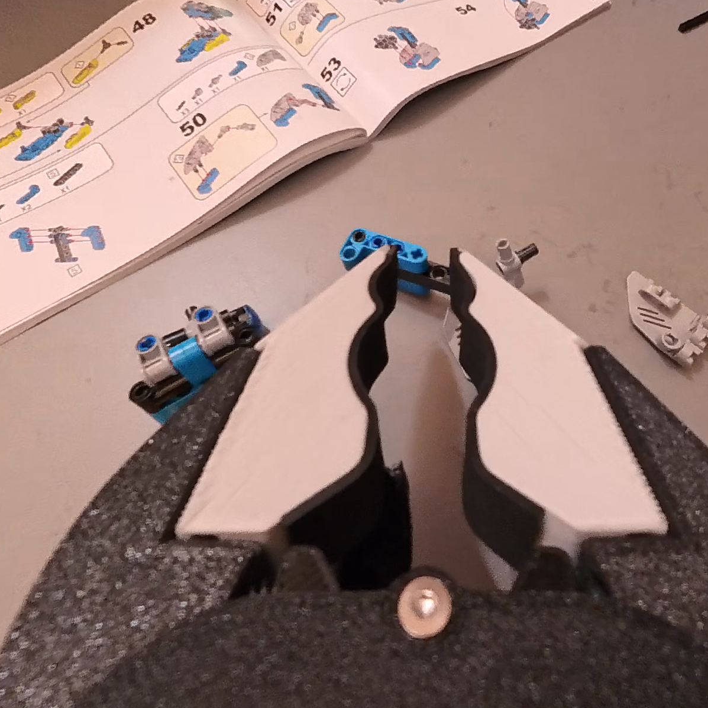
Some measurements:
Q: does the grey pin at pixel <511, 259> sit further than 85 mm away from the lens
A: yes
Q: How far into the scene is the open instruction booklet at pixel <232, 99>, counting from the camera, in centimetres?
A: About 21.5 cm from the camera.
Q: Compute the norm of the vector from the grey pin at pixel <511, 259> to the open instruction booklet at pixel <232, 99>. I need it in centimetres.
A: The distance is about 14.7 cm.
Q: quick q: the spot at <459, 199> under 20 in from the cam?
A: yes
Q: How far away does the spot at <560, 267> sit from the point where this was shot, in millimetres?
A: About 191 mm from the camera.
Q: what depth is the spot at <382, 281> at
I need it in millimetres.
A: 119 mm.
